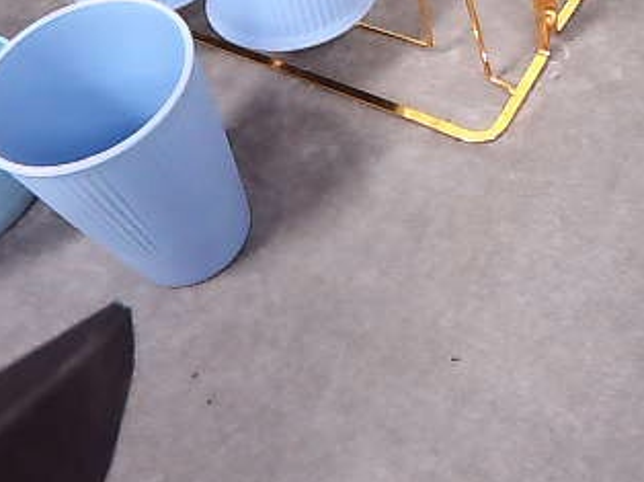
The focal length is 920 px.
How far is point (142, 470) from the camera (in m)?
0.35
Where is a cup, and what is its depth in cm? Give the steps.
Position in the image: (91, 107)
Edge pixels: (58, 11), (152, 280)
Span in the image = √((152 − 58)² + (280 − 11)²) = 285 px
Actual span ≈ 11.5 cm
Distance from the camera = focal length × actual span / span in the image = 920 × 11.5 / 285 = 37.1 cm
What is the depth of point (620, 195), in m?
0.38
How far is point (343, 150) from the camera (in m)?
0.42
